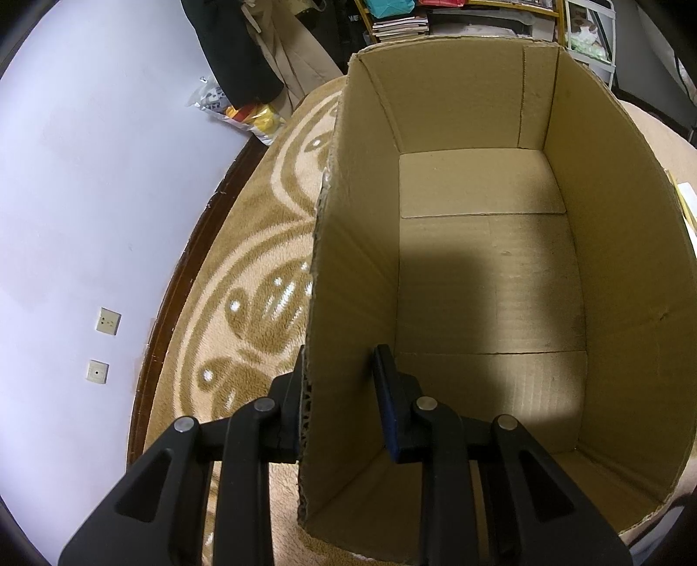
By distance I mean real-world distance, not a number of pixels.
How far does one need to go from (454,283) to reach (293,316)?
128 mm

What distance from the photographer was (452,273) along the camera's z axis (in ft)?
0.552

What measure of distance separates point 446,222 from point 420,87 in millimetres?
100

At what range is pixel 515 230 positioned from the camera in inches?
6.26

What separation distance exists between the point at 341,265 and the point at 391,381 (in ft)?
0.149

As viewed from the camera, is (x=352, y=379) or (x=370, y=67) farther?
(x=370, y=67)

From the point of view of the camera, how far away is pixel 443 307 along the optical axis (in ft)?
0.537

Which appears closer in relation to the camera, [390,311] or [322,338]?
[322,338]

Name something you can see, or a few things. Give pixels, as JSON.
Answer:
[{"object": "cardboard box", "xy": [619, 260]}]

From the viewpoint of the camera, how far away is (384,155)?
162 mm

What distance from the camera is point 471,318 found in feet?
0.507

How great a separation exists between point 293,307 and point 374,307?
10.9 cm

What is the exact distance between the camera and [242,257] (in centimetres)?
27.3

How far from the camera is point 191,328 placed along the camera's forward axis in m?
0.270

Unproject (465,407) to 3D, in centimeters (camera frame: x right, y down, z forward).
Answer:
(7.3, 7.4, 13.9)

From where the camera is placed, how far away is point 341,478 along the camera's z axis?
0.090 metres

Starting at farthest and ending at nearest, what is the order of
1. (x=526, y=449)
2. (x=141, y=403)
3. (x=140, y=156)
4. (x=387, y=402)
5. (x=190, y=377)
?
1. (x=141, y=403)
2. (x=140, y=156)
3. (x=190, y=377)
4. (x=387, y=402)
5. (x=526, y=449)

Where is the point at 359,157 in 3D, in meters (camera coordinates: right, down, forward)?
(0.007, -0.060, 0.117)
